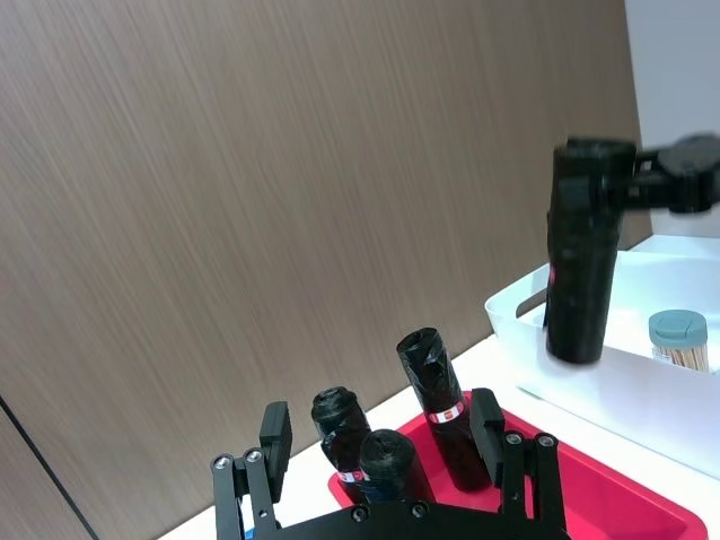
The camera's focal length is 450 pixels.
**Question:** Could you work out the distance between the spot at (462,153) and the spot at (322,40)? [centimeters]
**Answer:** About 24.4 centimeters

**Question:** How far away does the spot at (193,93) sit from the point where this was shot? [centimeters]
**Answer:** About 47.0 centimeters

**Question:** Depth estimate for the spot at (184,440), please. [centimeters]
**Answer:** About 51.4 centimeters

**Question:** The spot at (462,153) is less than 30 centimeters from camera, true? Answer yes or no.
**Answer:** No

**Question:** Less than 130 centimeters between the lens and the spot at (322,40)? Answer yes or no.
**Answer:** Yes

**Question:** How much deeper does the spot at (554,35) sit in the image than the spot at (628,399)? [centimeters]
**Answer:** About 26.3 centimeters

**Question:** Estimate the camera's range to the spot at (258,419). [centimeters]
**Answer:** About 55.2 centimeters

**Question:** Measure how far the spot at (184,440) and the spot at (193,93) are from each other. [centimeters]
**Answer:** About 38.8 centimeters

